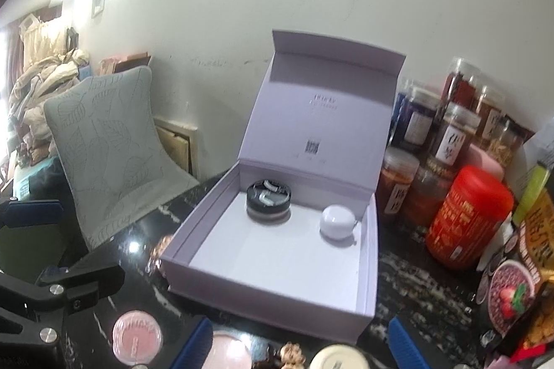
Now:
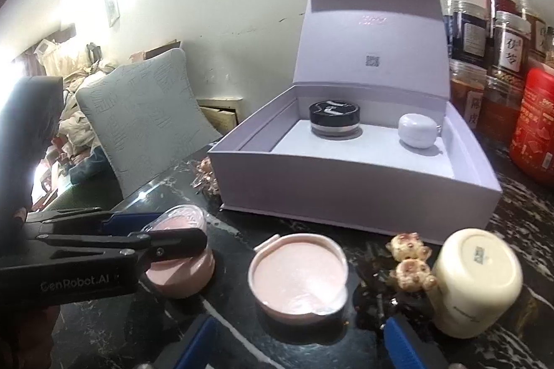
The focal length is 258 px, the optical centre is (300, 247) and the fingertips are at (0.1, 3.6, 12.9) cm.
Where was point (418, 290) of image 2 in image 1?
out of view
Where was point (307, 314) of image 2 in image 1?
out of view
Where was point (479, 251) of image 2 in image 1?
[337, 364]
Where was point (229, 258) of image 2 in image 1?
[173, 334]
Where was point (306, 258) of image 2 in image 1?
[226, 351]
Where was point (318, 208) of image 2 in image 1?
[239, 307]
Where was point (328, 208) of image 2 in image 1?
[245, 309]
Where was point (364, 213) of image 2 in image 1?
[271, 316]
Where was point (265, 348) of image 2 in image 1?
out of view
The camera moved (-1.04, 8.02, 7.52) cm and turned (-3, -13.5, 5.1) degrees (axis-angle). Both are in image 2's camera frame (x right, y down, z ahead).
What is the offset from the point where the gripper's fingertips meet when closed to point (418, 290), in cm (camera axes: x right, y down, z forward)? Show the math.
Same point in image 1: out of view, so can't triangulate
Estimated depth ≈ 11.8 cm
Right of the camera ≈ 5.9 cm
Down from the camera ≈ 2.1 cm
Offset = (right, down, depth) - fingertips = (5.9, 2.1, 11.8) - (0.1, 3.6, 12.9) = (5.8, -1.5, -1.1) cm
Between the fingers? no
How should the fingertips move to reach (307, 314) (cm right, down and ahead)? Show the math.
Same point in image 1: out of view, so can't triangulate
Estimated depth ≈ 13.0 cm
Right of the camera = (x - centre x) × depth / focal length = (307 - 300) × 13.0 / 258 = 0.4 cm
Down from the camera = (y - centre y) × depth / focal length = (314 - 247) × 13.0 / 258 = 3.4 cm
Offset = (right, down, depth) - fingertips = (0.4, 3.4, 13.0) - (0.1, 3.6, 12.9) = (0.3, -0.2, 0.1) cm
Between the fingers? yes
